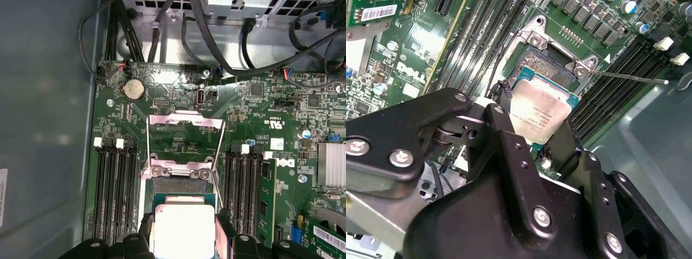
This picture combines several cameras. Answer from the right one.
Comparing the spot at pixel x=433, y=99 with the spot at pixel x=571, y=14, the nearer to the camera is the spot at pixel x=433, y=99.
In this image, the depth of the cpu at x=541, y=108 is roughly 149 millimetres.
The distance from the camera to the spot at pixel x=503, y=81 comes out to 147 millimetres.
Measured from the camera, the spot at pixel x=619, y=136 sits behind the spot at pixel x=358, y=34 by 83 millimetres.
